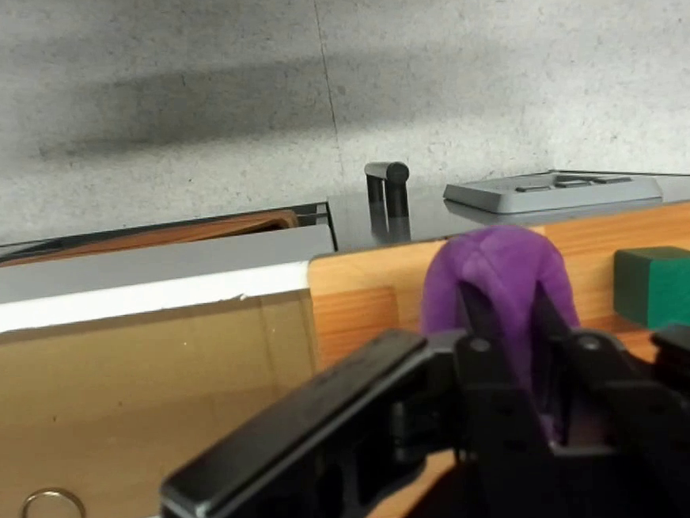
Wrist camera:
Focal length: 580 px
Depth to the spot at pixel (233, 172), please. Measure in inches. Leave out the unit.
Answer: 33.5
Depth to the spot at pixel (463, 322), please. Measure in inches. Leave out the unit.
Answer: 6.3
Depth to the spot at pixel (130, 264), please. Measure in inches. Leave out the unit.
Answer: 13.3
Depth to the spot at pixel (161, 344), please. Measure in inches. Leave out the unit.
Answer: 13.6
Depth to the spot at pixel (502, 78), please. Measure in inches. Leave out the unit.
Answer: 32.7
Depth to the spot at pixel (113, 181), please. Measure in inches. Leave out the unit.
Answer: 33.3
